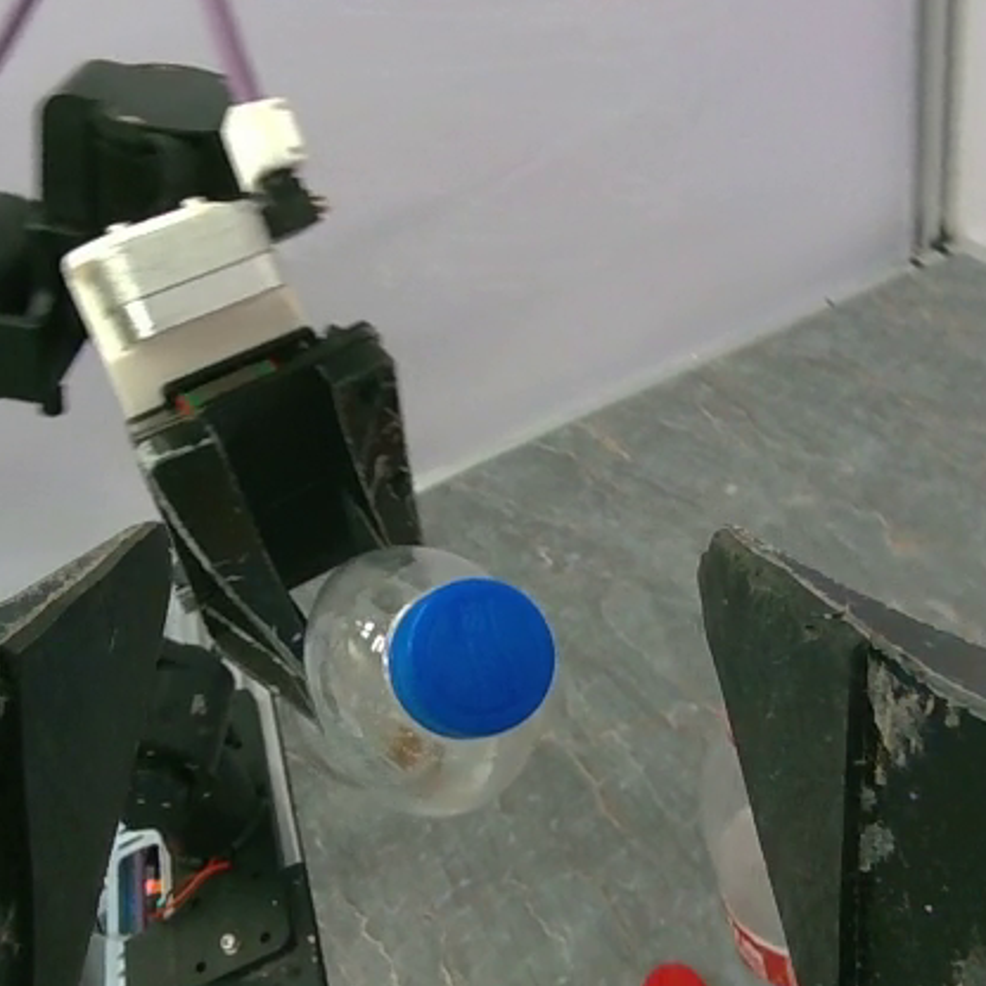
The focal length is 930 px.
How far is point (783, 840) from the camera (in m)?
0.115
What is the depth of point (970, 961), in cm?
7.7
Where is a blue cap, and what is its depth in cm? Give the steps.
Pixel: (475, 645)
Opposite edges: (397, 696), (545, 622)
Span in the image = sqrt((545 - 397)^2 + (696 - 622)^2) = 165 px
Actual span: about 3.2 cm
Distance = focal length * actual span / span in the image = 930 * 3.2 / 165 = 18.0 cm
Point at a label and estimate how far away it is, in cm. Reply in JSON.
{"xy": [764, 956], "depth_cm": 38.5}
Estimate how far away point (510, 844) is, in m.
0.538
